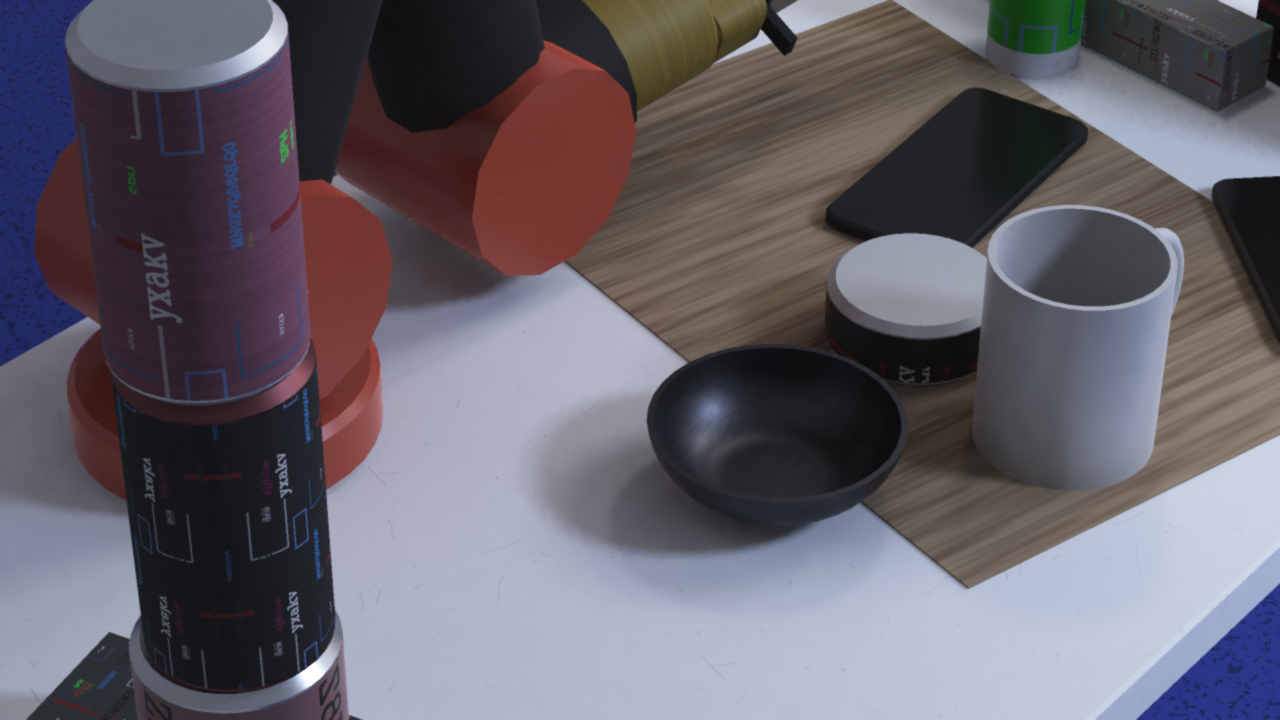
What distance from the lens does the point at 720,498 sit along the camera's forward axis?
1.272 m

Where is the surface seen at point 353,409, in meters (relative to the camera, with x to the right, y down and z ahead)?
(-0.127, 0.022, 1.320)

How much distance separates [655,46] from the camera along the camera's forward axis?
1451mm

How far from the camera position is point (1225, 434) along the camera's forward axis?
53.60 inches

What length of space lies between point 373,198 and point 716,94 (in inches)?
8.08

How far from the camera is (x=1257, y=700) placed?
2205 millimetres

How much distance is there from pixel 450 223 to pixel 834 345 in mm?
190

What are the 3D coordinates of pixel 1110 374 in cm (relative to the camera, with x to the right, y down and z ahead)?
(20.5, 0.6, 129.1)

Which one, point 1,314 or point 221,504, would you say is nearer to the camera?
point 221,504

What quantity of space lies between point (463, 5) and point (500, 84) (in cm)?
5.8

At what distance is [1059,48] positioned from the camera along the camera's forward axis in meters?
1.611

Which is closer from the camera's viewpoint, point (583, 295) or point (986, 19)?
point (583, 295)

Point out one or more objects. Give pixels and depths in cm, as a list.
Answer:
- mug (1072, 361): 128.6 cm

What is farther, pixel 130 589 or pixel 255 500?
pixel 130 589

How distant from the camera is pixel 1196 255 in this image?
148.0cm

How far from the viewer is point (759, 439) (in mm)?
1350

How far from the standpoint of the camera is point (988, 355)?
131.9 centimetres

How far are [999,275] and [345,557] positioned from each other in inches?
12.19
